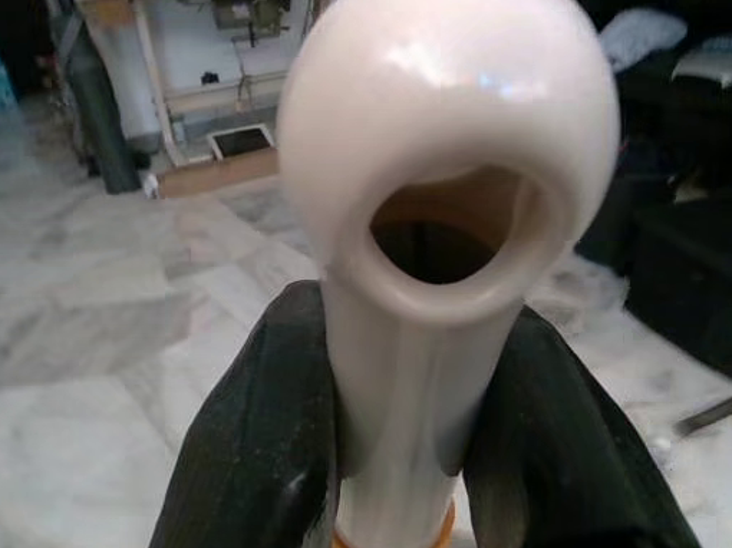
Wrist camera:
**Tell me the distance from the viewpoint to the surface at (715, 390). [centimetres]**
110.4 centimetres

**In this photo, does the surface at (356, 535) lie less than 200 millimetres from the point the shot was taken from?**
yes

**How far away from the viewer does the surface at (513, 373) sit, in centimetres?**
7.6 centimetres

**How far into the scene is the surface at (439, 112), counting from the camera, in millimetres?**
68 millimetres

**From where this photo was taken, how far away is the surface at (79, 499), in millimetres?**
994 millimetres

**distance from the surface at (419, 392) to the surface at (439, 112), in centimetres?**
3.2 centimetres

